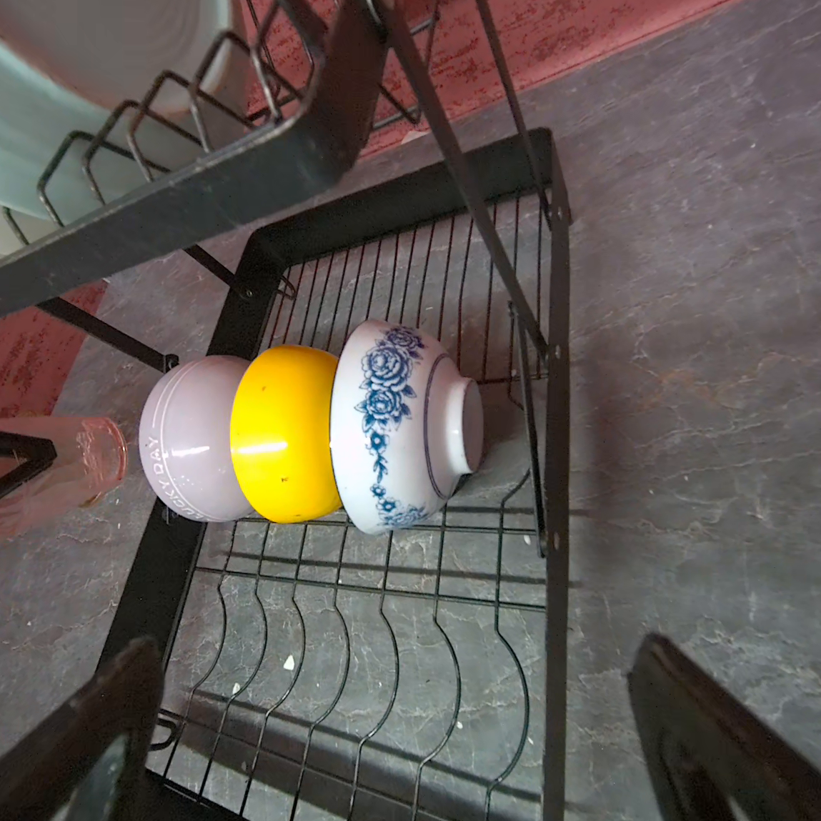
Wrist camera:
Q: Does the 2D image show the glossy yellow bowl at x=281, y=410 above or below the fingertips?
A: Above
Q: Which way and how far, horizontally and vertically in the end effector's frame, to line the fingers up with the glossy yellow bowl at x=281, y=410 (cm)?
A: Left: 5.9 centimetres, down: 4.3 centimetres
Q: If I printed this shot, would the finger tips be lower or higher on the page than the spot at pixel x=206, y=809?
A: Higher
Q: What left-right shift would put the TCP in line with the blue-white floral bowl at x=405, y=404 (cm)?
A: Right: 1.0 centimetres
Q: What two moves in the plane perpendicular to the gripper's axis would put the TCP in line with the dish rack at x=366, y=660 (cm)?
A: Left: 1.2 centimetres, down: 18.7 centimetres
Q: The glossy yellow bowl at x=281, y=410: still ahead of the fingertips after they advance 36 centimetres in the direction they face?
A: No
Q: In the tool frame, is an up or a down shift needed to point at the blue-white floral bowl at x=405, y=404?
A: Down
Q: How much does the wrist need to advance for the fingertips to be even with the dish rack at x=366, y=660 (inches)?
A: Approx. 5.4 inches
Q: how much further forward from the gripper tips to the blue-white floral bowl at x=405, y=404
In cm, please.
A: Approx. 14.5 centimetres
